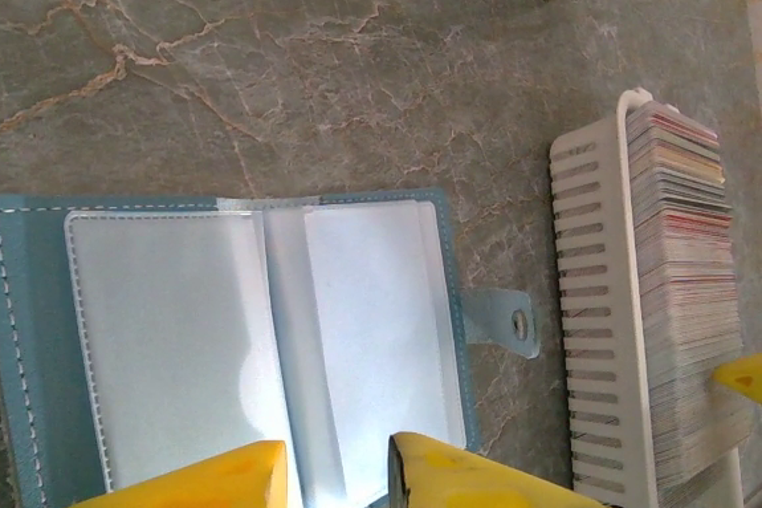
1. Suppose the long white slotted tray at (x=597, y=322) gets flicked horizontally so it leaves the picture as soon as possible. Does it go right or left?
right
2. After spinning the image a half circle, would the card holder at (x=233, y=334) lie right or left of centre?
right
